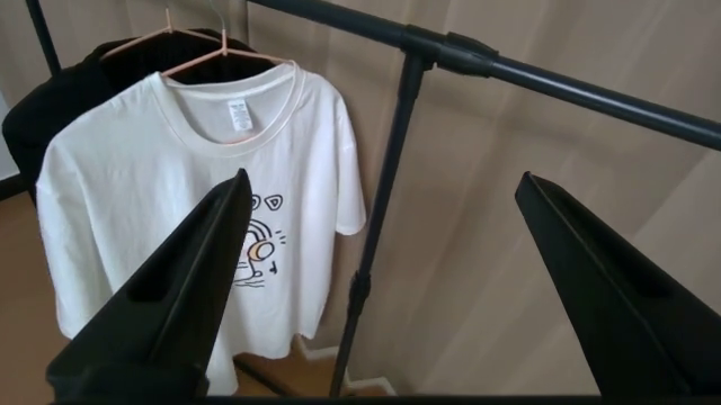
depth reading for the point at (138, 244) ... 55.3 cm.
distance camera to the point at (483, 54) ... 31.6 cm.
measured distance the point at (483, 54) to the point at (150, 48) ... 45.8 cm.
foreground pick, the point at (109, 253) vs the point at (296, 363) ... The point at (109, 253).
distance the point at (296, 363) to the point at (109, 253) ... 84.4 cm.
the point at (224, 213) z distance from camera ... 11.7 cm.
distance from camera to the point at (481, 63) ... 31.9 cm.
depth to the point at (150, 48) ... 50.5 cm.
